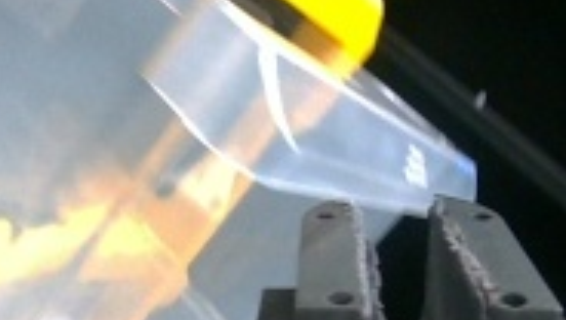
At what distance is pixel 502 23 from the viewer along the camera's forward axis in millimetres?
1064

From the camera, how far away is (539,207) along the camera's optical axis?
0.94 metres

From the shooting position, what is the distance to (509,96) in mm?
1053

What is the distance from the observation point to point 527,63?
104.1 cm

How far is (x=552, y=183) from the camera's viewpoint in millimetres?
936

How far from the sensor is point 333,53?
19.0 centimetres

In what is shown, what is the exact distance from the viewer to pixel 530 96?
1.04 m

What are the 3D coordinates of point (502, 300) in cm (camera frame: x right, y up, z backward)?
(2.6, -1.7, -7.7)

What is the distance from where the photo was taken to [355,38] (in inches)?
7.55

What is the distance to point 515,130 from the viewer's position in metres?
1.04
